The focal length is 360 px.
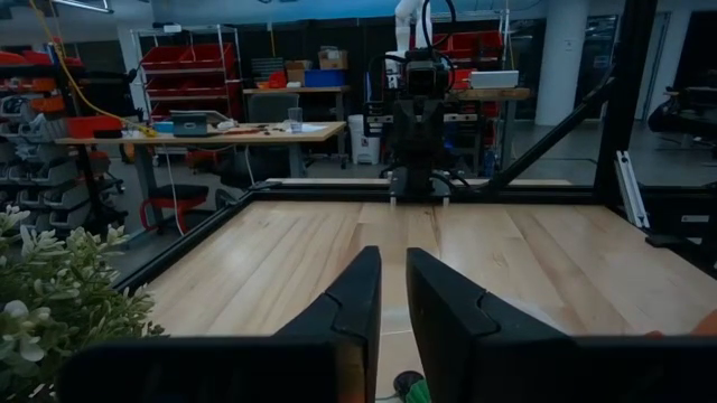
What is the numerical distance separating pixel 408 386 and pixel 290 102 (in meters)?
2.711

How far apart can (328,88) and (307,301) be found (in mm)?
3601

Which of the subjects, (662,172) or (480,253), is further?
(662,172)

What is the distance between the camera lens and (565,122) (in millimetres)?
680

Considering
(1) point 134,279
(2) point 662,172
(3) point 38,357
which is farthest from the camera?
(2) point 662,172

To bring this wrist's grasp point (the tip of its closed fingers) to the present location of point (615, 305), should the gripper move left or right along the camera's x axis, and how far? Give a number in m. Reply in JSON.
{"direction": "right", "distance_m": 0.280}

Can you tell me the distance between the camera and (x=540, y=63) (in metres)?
4.725

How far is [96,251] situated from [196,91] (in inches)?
184.97

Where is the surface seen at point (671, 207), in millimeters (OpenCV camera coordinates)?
(590, 5, 681)

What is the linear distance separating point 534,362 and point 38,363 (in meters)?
0.179

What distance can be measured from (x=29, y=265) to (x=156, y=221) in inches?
120.24

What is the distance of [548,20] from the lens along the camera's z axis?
4569mm

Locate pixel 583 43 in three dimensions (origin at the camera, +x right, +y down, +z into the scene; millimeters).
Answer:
(2852, -2074, 4602)

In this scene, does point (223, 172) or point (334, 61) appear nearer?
point (223, 172)

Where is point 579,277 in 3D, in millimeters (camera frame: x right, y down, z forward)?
(283, 93, 464)

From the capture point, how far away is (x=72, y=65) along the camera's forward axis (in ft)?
8.447

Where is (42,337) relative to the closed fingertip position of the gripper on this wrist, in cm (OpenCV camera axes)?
(-13.6, 3.4, 3.3)

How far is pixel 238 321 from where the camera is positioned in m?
0.399

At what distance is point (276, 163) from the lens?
2.632 m

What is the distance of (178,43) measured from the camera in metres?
4.577

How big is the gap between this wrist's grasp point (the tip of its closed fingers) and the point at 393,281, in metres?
0.370

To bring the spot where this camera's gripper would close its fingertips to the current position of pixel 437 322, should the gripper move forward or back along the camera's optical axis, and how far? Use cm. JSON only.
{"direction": "back", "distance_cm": 3.3}

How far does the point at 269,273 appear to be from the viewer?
1.637ft

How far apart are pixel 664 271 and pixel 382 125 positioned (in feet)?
1.451

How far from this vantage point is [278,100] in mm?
2845

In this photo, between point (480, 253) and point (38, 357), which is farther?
point (480, 253)

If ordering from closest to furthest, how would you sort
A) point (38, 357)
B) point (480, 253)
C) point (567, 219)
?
point (38, 357)
point (480, 253)
point (567, 219)
